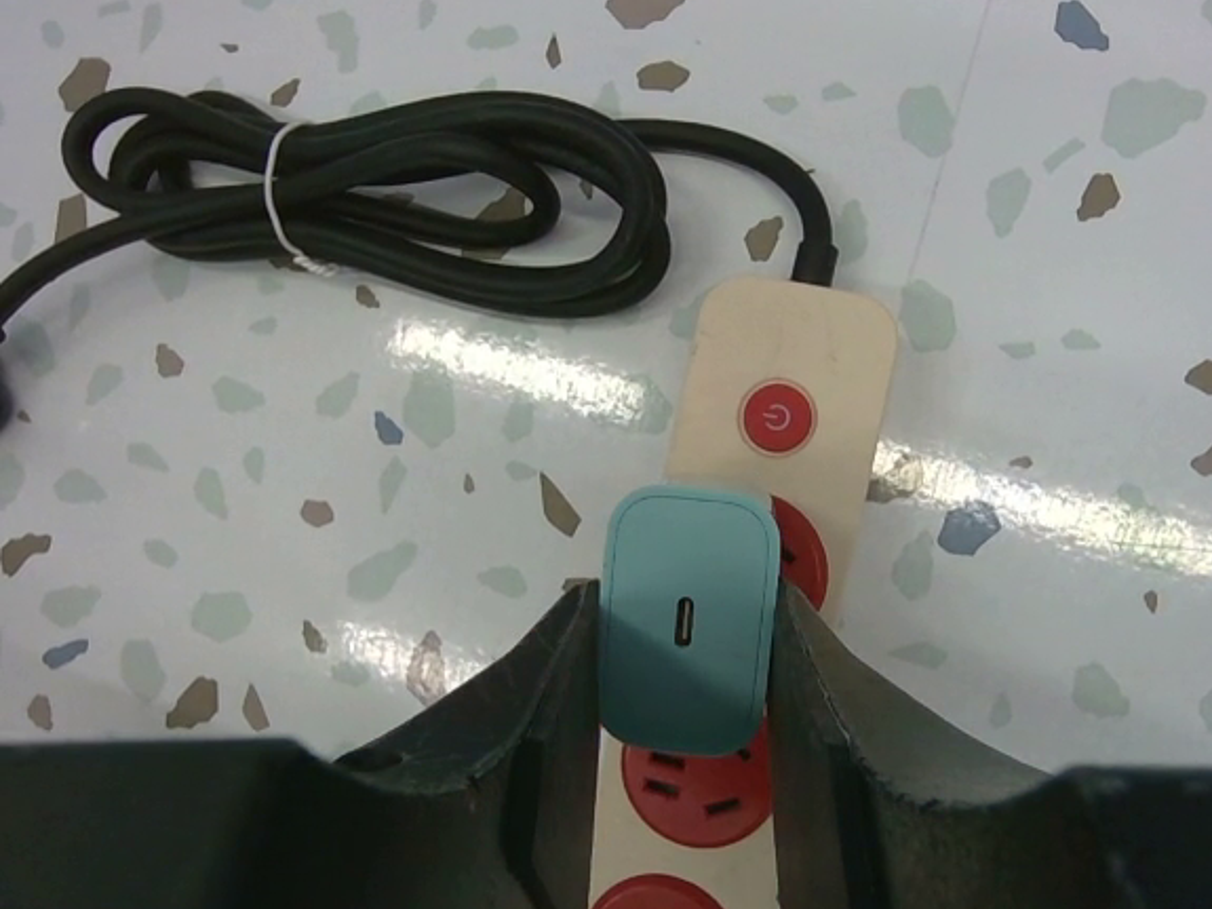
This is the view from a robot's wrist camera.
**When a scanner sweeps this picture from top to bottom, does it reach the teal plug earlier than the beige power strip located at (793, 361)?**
No

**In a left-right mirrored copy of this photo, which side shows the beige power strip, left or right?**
Left

